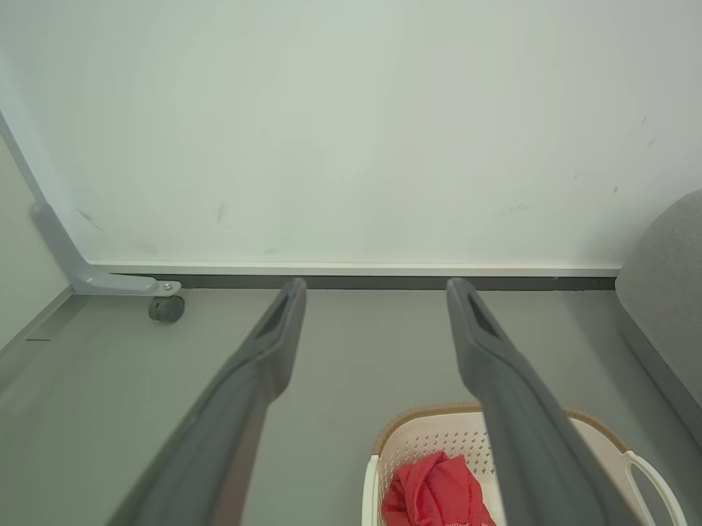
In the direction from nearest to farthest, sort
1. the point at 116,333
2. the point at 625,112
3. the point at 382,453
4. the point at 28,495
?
the point at 382,453
the point at 28,495
the point at 625,112
the point at 116,333

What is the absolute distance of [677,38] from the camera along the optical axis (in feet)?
1.651

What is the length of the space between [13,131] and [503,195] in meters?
0.846

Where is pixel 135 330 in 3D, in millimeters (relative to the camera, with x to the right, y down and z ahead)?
(-424, 134, 708)

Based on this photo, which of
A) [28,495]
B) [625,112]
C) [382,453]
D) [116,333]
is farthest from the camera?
[116,333]

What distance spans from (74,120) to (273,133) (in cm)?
33.3

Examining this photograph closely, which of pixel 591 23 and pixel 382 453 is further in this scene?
pixel 591 23

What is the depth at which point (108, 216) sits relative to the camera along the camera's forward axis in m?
0.711

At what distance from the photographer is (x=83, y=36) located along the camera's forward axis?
53.8 cm

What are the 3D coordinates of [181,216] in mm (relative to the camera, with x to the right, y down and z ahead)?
(-328, -91, 708)

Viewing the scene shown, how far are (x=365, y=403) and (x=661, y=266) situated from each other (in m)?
0.535

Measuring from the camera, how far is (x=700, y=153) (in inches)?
23.67

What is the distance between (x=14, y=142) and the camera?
576 mm

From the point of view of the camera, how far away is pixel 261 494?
1.560ft

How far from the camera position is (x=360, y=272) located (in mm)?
767

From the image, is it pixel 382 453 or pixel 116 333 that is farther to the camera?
pixel 116 333

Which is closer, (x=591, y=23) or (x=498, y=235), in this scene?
(x=591, y=23)

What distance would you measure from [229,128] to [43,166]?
13.76 inches

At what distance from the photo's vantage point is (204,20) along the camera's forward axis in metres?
0.525

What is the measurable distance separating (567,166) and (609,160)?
79mm

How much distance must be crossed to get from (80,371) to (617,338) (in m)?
1.036

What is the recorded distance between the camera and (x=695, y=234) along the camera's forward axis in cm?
47.7

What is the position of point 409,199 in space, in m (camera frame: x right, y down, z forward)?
(0.115, -0.123, 0.678)
